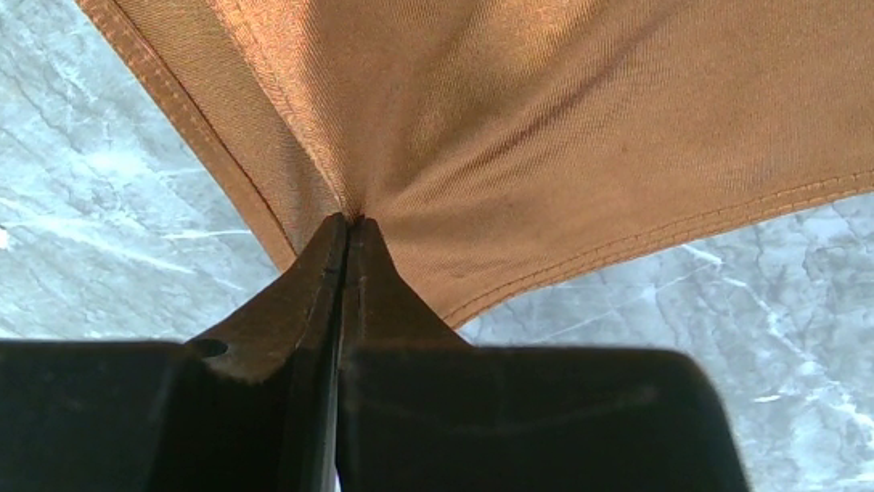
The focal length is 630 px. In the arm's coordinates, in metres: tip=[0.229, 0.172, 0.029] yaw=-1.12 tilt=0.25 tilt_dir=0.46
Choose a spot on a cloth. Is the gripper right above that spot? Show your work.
Cloth: pixel (540, 21)
Going straight down, the gripper lands at: (351, 209)
Offset right in the picture ≈ 0.041 m
Offset up in the picture ≈ 0.046 m
Picture right, in the arm's axes = (cos(yaw), sin(yaw)) = (cos(-1.12), sin(-1.12)) = (0.436, -0.900)
Picture up, in the arm's axes = (-sin(yaw), cos(yaw)) = (0.900, 0.436)
Move = offset right × picture right + offset up × picture up = 0.041 × (0.436, -0.900) + 0.046 × (0.900, 0.436) = (0.059, -0.017) m
Target = tip + move = (0.229, 0.172) + (0.059, -0.017) = (0.288, 0.155) m
Distance to move = √(0.059² + (-0.017)²) = 0.061 m
Lined up (within 0.02 m)? 0.061 ≥ 0.02, so no
